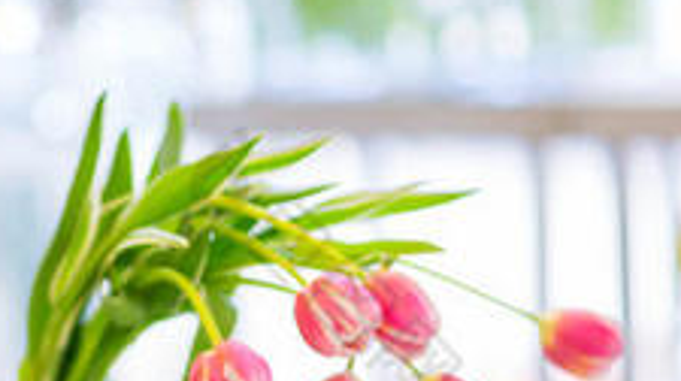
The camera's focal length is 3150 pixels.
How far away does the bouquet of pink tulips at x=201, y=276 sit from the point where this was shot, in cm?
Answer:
164 cm
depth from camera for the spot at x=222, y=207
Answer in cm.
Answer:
164 cm
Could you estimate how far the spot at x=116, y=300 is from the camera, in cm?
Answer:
168 cm
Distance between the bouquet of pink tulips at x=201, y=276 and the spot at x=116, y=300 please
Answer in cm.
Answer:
5 cm
